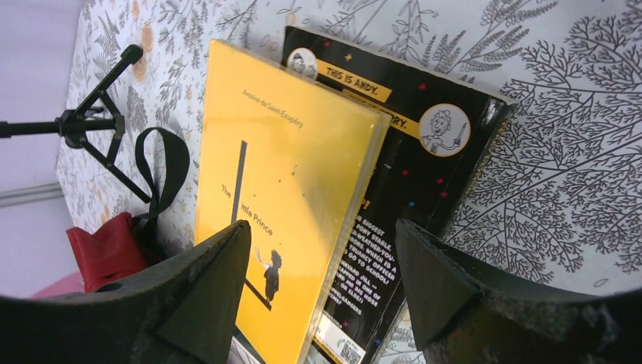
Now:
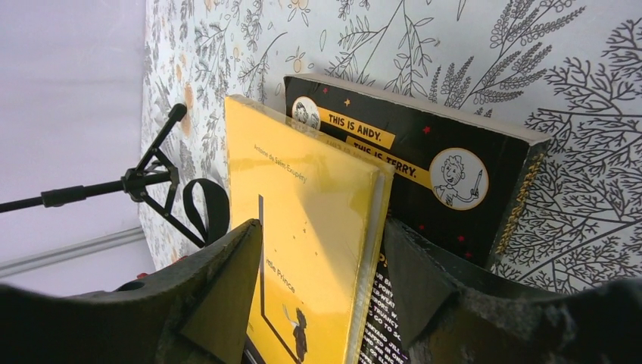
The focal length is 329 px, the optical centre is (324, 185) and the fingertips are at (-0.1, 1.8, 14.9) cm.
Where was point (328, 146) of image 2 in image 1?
[332, 94]
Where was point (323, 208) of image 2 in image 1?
[317, 153]
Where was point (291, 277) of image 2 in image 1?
[270, 221]
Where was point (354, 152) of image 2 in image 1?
[357, 102]
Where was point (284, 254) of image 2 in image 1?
[264, 198]
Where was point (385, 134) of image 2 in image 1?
[382, 89]
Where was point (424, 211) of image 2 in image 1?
[409, 158]
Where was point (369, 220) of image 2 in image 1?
[363, 164]
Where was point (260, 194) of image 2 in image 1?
[243, 140]
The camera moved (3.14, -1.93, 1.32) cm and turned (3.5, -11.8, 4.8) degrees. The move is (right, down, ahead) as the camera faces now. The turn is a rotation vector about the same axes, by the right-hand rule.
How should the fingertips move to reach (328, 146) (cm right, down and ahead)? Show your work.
Same point in image 1: (332, 94)
Lens distortion: small
With the camera's turn undone = (332, 94) rotated by (-3.5, 11.8, -4.8) degrees = (393, 110)
Disparity in x = 393 - 328 = 65 px
Pixels from centre = 393 - 324 = 69 px
Depth = (focal length * move right - pixels from centre * move ahead) / disparity = (329 * 3.14 - 69 * 1.32) / 65 = (1033.06 - 91.08) / 65 = 941.98 / 65 = 14.5 cm
Right of the camera = (x - centre x) * depth / focal length = (328 - 324) * 14.5 / 329 = 0.2 cm
Down from the camera = (y - centre y) * depth / focal length = (146 - 185) * 14.5 / 329 = -1.7 cm
From the fingertips = (right, down, depth) - fingertips = (0.2, -1.7, 14.5) - (-0.1, 1.8, 14.9) = (0.3, -3.5, -0.4) cm
Between the fingers? no
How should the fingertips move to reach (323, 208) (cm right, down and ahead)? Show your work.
Same point in image 1: (317, 153)
Lens distortion: small
With the camera's turn undone = (317, 153) rotated by (-3.5, 11.8, -4.8) degrees = (383, 171)
Disparity in x = 383 - 323 = 60 px
Pixels from centre = 383 - 324 = 59 px
Depth = (focal length * move right - pixels from centre * move ahead) / disparity = (329 * 3.14 - 59 * 1.32) / 60 = (1033.06 - 77.88) / 60 = 955.18 / 60 = 15.9 cm
Right of the camera = (x - centre x) * depth / focal length = (323 - 324) * 15.9 / 329 = 0.0 cm
Down from the camera = (y - centre y) * depth / focal length = (208 - 185) * 15.9 / 329 = 1.1 cm
From the fingertips = (right, down, depth) - fingertips = (0.0, 1.1, 15.9) - (-0.1, 1.8, 14.9) = (0.1, -0.7, 1.0) cm
Between the fingers? maybe
